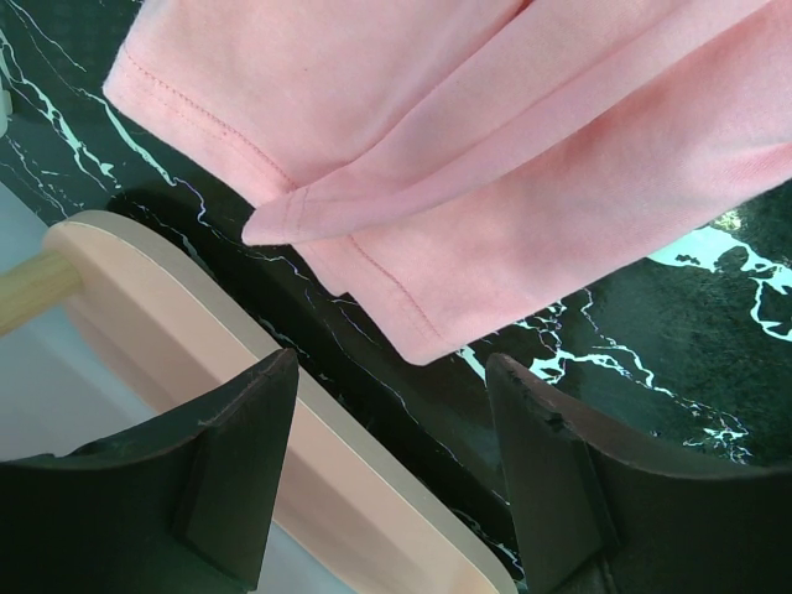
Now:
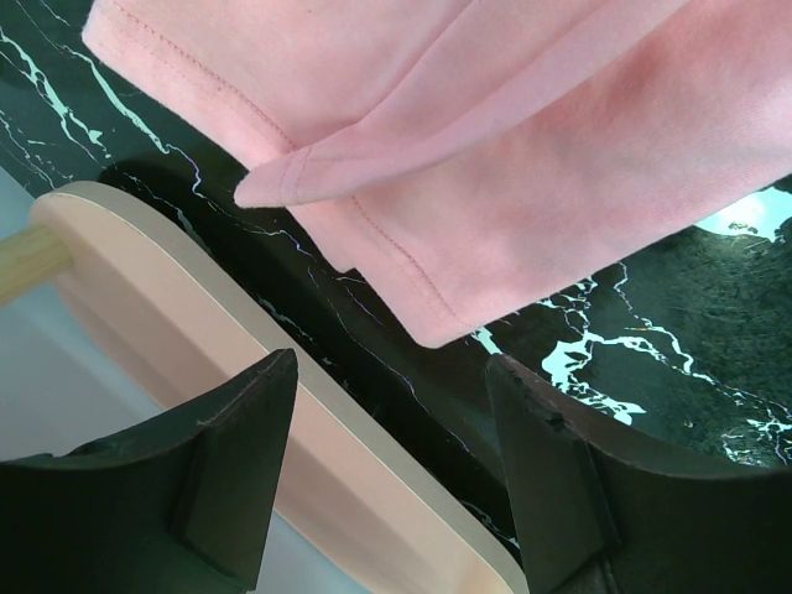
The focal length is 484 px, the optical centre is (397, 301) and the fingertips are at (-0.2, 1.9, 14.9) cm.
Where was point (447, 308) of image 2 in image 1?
[432, 329]
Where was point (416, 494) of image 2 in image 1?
[408, 502]
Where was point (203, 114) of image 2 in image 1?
[210, 155]
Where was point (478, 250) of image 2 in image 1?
[458, 277]
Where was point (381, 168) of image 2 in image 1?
[371, 210]
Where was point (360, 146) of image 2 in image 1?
[353, 188]
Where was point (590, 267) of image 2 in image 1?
[558, 293]
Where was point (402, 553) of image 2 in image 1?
[396, 560]
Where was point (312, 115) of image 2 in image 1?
[308, 157]
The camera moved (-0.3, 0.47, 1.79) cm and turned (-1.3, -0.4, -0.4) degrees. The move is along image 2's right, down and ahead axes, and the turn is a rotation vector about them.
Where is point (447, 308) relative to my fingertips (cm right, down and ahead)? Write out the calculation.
Same point in image 1: (432, 329)
Lens distortion: small
With the camera's turn undone = (432, 329) rotated by (1.3, 0.4, 0.4) degrees = (435, 318)
Parallax in x = 435 - 447 = -12 px
Pixels from centre = 435 - 397 = 38 px
Depth = (focal length × move right - pixels from centre × move ahead) / parallax = (484 × (-0.3) - 38 × 1.79) / (-12) = (-145.2 - 68.02) / (-12) = -213.22 / (-12) = 17.8 cm
Right of the camera = (x - centre x) × depth / focal length = (447 - 397) × 17.8 / 484 = 1.8 cm
Down from the camera = (y - centre y) × depth / focal length = (308 - 301) × 17.8 / 484 = 0.3 cm
Offset = (right, down, depth) - fingertips = (1.8, 0.3, 17.8) - (-0.2, 1.9, 14.9) = (2.0, -1.6, 2.9) cm
Would closing now pinch that exact spot? no
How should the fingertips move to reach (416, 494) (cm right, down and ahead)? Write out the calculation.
Same point in image 1: (408, 502)
Lens distortion: small
With the camera's turn undone = (408, 502) rotated by (1.3, 0.4, 0.4) degrees = (410, 489)
Parallax in x = 410 - 416 = -6 px, too small to triangulate
Depth by eye ≈ 25.0 cm
Right of the camera = (x - centre x) × depth / focal length = (416 - 397) × 25.0 / 484 = 1.0 cm
Down from the camera = (y - centre y) × depth / focal length = (494 - 301) × 25.0 / 484 = 10.0 cm
Offset = (right, down, depth) - fingertips = (1.0, 10.0, 25.0) - (-0.2, 1.9, 14.9) = (1.2, 8.1, 10.1) cm
Would closing now pinch that exact spot? no
